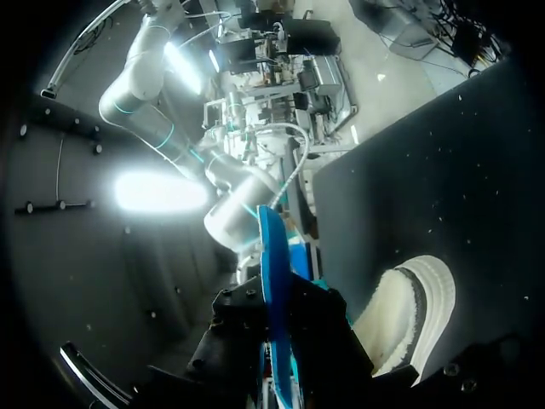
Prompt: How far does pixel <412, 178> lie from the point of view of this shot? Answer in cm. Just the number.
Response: 14.2

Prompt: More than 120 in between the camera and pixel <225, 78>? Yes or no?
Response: Yes

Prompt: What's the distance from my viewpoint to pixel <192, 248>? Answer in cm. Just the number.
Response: 403.1

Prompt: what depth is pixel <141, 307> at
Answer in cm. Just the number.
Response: 193.4

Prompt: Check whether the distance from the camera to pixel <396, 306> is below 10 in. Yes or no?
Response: Yes

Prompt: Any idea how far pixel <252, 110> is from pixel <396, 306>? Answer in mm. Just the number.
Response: 4220

